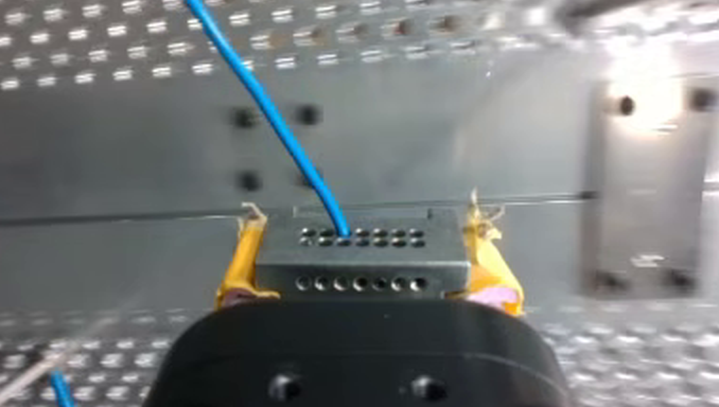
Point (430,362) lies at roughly 8 centimetres from the camera.
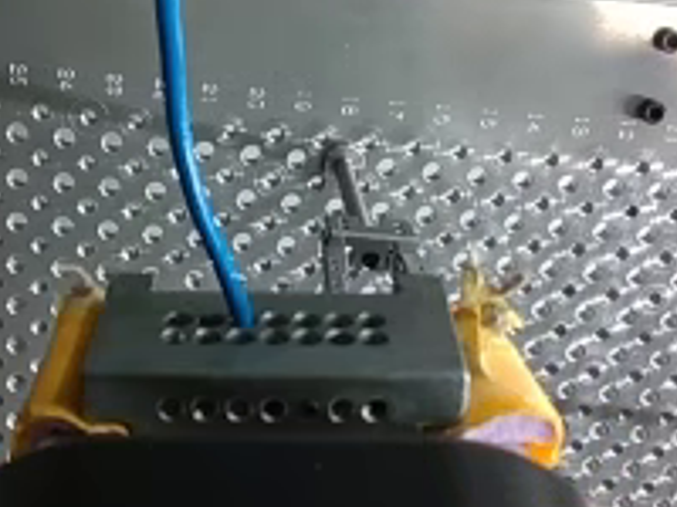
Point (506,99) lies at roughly 44 centimetres from the camera.
